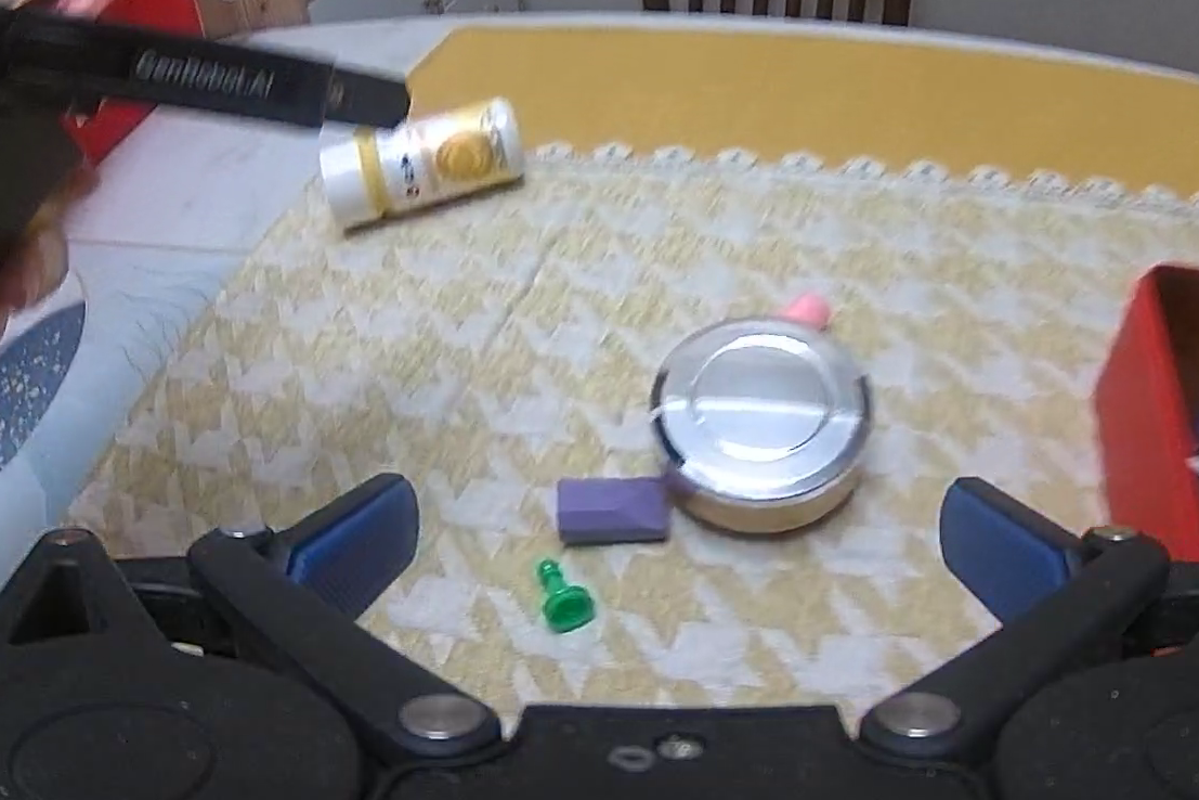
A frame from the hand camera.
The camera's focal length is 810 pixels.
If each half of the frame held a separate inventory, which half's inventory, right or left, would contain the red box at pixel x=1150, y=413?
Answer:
Right.
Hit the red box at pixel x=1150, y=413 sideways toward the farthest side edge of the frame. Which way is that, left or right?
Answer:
Left.
